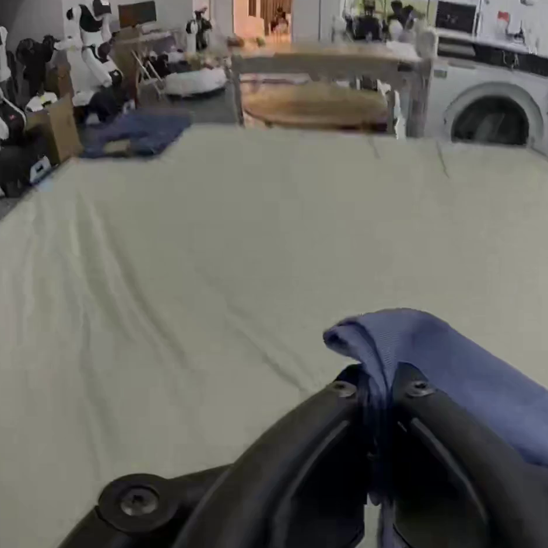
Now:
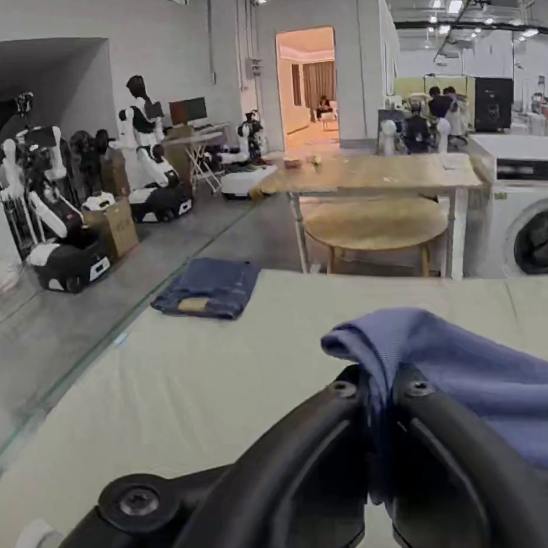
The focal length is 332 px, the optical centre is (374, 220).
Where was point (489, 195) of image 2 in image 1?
[429, 73]
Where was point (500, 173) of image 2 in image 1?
[441, 50]
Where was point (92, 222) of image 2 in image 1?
[34, 124]
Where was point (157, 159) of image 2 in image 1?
[102, 58]
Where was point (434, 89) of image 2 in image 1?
[393, 3]
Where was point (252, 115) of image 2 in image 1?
[201, 13]
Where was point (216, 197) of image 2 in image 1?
[161, 100]
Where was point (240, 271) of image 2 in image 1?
[169, 123]
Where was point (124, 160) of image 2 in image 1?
[69, 65]
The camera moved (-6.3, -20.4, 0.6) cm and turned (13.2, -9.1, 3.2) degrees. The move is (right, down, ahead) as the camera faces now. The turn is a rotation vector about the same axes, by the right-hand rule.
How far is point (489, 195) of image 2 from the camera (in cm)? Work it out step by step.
In image 1: (429, 73)
Lens distortion: too large to triangulate
Depth ~ 121.6 cm
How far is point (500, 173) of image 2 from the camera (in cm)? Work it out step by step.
In image 1: (441, 50)
Lens distortion: too large to triangulate
Depth ~ 116.6 cm
